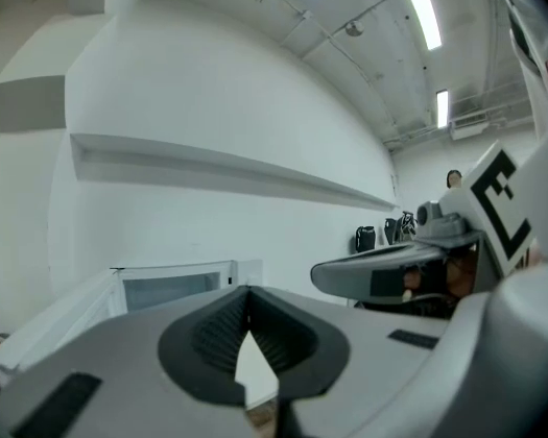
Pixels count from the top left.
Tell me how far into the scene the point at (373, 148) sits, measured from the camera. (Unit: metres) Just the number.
2.51
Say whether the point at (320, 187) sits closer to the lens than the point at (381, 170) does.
yes
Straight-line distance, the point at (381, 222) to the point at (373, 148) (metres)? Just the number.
1.35
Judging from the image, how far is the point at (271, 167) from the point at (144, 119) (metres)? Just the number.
0.70
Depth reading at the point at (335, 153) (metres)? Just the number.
1.41
